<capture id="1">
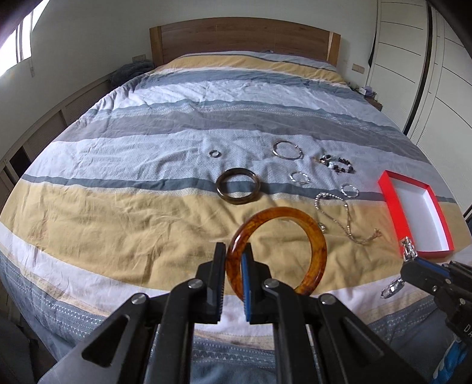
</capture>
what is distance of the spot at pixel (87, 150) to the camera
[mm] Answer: ~401 mm
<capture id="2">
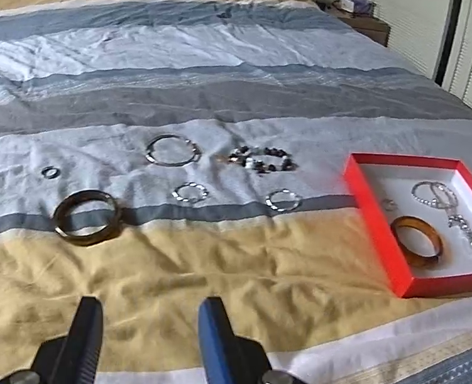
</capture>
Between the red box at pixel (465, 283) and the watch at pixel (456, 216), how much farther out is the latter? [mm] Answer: ~122 mm
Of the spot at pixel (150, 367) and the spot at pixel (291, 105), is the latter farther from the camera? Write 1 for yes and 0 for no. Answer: 1
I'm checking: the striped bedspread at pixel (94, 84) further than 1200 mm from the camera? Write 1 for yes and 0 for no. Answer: 0
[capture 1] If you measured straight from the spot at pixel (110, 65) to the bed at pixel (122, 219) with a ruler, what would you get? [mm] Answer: ~1979 mm
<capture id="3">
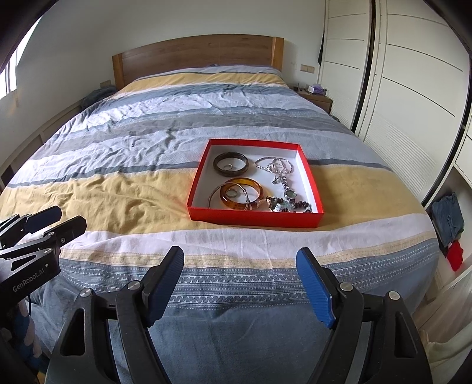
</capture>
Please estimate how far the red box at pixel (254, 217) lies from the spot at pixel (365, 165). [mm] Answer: ~380 mm
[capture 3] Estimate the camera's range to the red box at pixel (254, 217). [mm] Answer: ~258 mm
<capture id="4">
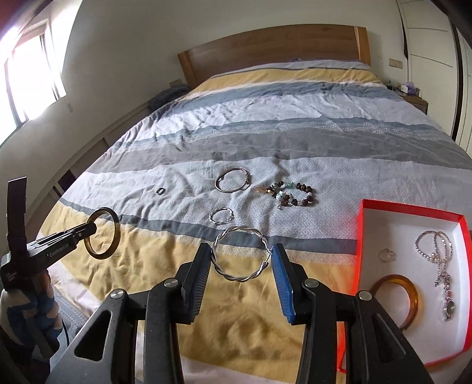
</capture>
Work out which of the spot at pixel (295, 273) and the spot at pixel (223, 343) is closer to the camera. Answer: the spot at pixel (295, 273)
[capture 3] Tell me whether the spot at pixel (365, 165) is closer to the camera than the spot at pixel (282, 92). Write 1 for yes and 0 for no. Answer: 1
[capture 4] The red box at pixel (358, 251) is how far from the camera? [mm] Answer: ~167 mm
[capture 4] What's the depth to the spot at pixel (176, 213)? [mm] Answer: ~327 mm
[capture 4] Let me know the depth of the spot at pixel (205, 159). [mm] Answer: ~447 mm
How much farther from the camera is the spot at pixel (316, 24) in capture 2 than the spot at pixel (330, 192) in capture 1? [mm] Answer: 891 mm
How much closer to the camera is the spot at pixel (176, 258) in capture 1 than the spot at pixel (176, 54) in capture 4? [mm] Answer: 1304 mm
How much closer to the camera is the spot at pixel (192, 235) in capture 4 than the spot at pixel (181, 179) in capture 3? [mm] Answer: 67 mm
